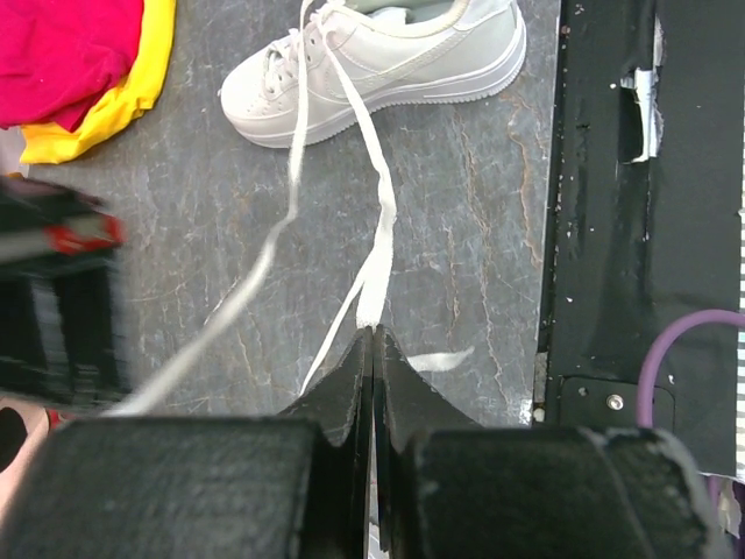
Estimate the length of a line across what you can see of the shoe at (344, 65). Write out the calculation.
True size ≈ 27.0 cm
Endpoints: (221, 99), (522, 18)
Apparent size = √((522 − 221)² + (99 − 18)²) = 312 px
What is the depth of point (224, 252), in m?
0.478
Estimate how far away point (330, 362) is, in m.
0.414
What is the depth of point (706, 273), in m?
0.299
